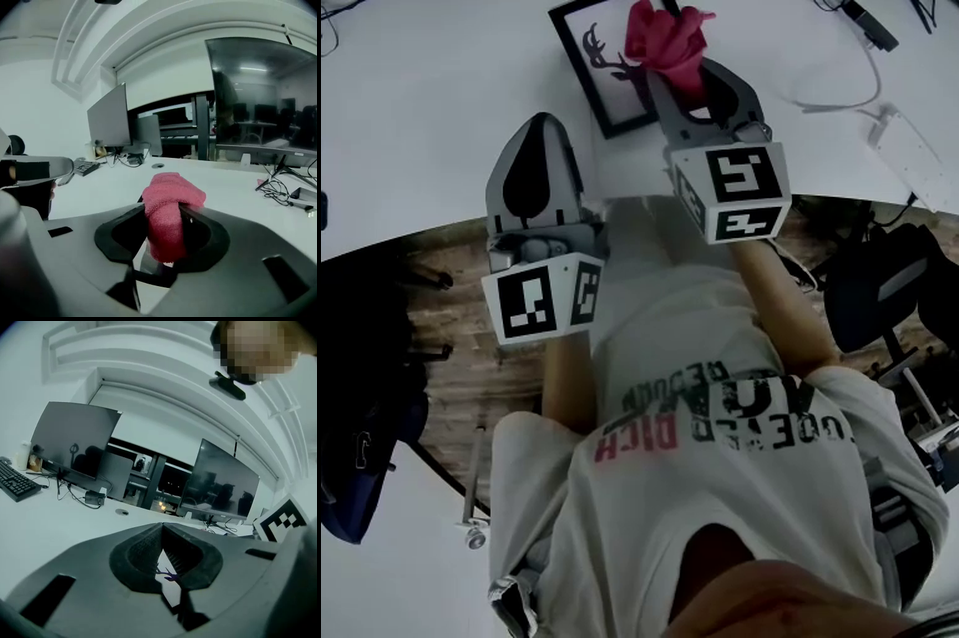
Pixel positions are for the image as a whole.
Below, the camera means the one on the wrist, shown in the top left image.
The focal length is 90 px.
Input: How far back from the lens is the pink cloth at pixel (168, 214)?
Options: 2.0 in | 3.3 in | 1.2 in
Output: 3.3 in
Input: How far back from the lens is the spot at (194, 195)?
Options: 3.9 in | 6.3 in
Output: 3.9 in
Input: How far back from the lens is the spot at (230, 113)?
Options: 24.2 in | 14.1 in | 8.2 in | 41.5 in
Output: 8.2 in
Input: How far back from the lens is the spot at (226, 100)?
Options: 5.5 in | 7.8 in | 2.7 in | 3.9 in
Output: 7.8 in
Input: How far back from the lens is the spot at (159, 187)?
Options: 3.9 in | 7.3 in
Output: 3.9 in
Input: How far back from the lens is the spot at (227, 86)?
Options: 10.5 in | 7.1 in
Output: 7.1 in
